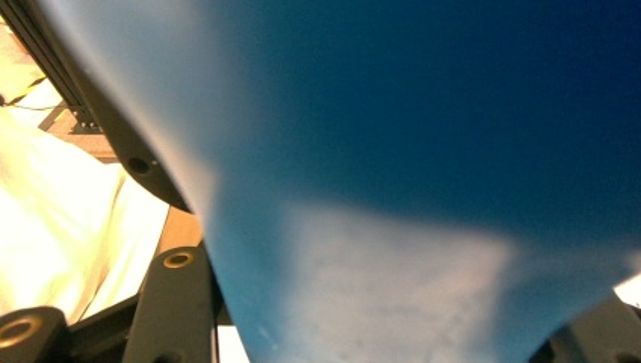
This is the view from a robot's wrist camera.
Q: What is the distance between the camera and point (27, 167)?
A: I'd say 30.1 cm.
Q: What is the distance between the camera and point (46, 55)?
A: I'd say 128.6 cm.
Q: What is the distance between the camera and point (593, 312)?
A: I'd say 6.2 cm.
